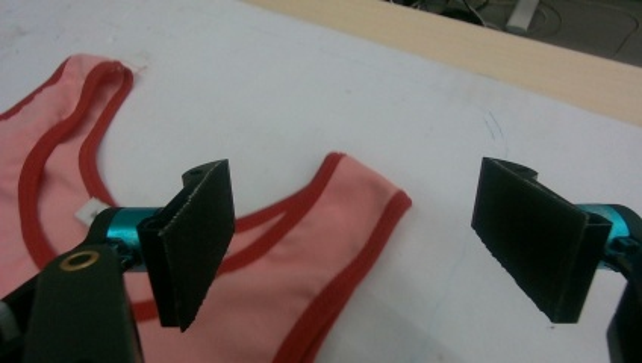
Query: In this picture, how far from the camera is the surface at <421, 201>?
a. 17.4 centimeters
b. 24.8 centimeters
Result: a
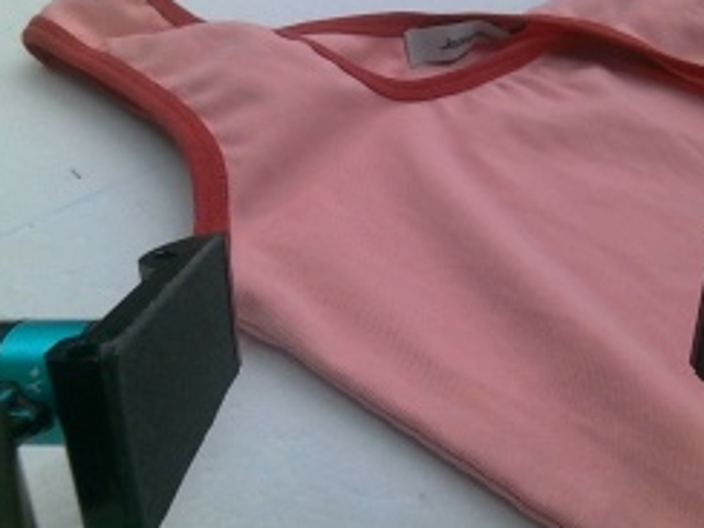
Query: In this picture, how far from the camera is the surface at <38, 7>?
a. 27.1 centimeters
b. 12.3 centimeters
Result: a
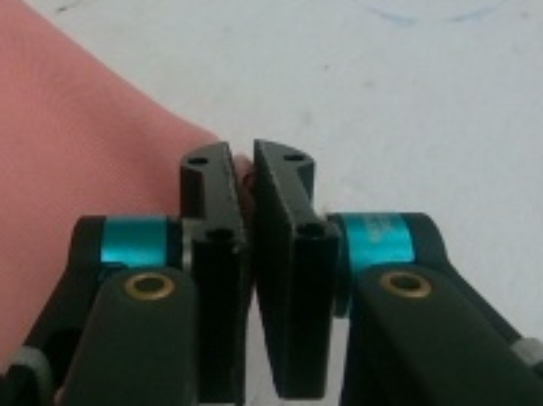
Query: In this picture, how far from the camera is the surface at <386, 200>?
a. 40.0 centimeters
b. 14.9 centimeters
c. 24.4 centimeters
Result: b
